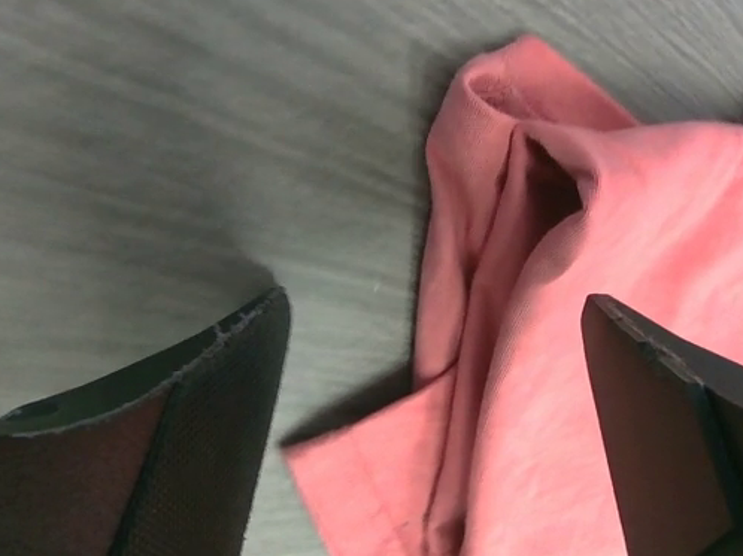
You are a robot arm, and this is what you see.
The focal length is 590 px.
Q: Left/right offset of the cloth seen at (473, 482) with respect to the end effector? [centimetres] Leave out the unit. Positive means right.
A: 0.9
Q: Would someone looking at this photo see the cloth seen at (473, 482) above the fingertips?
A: no
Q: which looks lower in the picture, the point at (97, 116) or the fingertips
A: the fingertips
